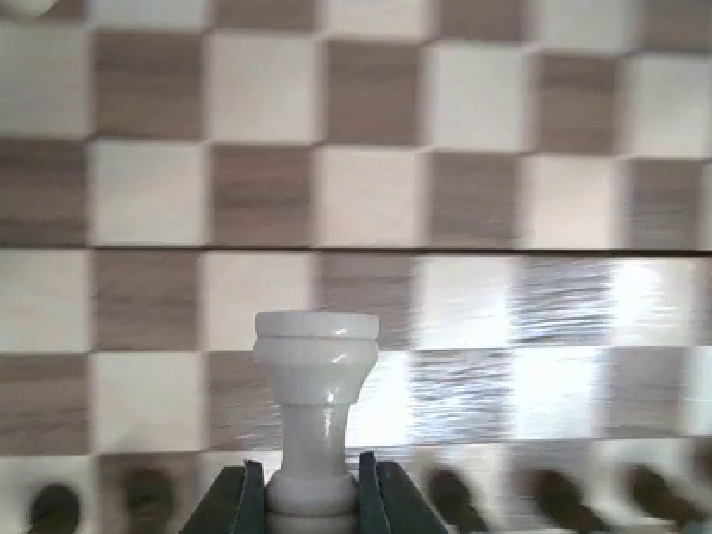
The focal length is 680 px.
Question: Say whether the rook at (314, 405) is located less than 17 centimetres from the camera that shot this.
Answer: Yes.

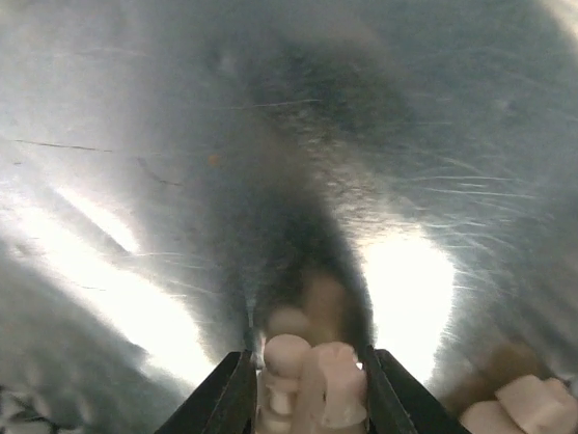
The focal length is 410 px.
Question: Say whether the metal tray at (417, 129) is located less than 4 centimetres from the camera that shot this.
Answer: No.

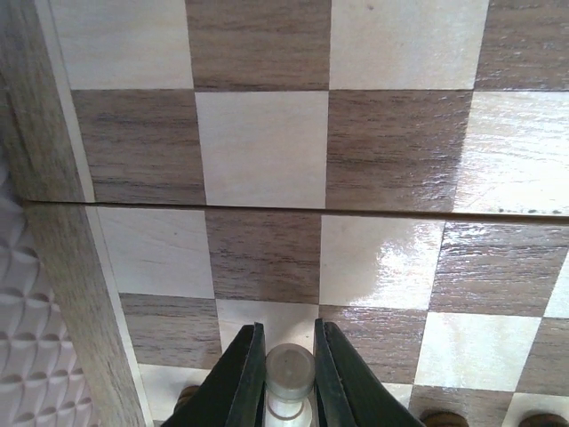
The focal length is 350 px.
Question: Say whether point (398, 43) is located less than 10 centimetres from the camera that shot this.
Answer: Yes.

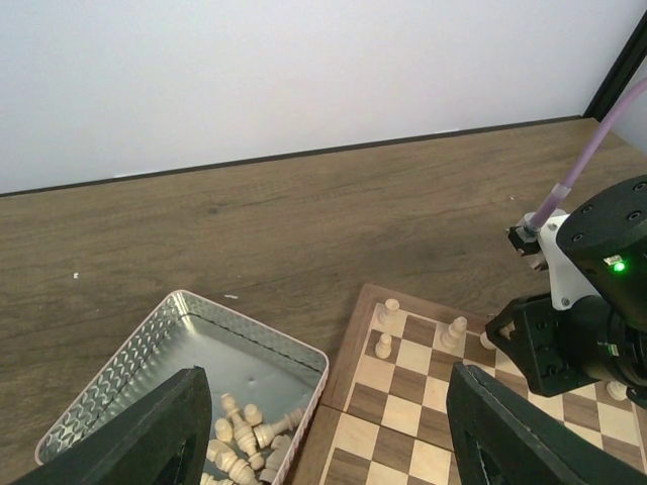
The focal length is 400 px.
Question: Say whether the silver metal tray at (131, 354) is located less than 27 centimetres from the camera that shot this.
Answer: No.

